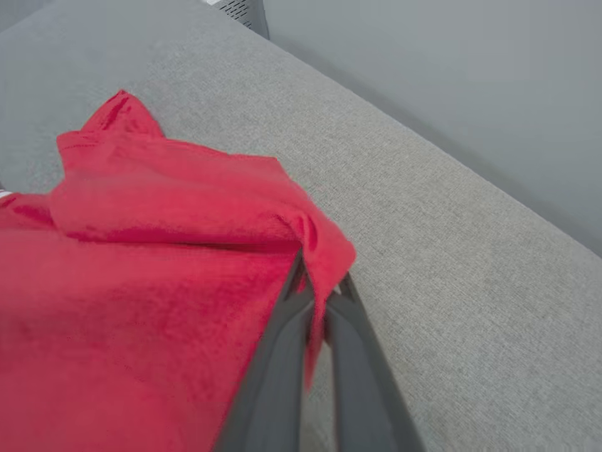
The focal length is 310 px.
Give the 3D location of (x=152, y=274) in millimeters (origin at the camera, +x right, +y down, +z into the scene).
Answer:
(-98, 32, 203)

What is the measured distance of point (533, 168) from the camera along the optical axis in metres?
0.39

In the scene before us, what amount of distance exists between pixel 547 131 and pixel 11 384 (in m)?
0.54

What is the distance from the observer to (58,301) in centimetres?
19.9

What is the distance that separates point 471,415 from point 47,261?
296 millimetres

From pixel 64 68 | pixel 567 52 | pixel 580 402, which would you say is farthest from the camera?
pixel 64 68

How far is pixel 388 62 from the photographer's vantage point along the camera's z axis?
48.1cm

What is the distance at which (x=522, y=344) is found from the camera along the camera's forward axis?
20.0 cm

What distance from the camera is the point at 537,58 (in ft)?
1.02

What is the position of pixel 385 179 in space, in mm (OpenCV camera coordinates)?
(72, -39, 260)

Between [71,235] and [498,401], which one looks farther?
[71,235]

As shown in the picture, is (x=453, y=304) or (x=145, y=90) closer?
(x=453, y=304)

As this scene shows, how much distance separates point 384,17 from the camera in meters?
0.43

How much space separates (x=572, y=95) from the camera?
30.5 centimetres

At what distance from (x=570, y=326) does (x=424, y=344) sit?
0.11 metres

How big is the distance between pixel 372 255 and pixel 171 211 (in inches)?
5.68

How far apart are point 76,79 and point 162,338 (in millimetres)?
306

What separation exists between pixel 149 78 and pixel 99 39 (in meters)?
0.11

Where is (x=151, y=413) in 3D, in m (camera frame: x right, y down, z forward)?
(-0.089, 0.111, 0.180)

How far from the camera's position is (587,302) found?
21.5 centimetres

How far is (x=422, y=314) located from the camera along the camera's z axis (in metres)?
0.21

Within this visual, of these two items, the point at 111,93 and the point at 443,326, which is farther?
the point at 111,93

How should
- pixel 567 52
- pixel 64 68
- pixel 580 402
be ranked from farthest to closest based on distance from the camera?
1. pixel 64 68
2. pixel 567 52
3. pixel 580 402
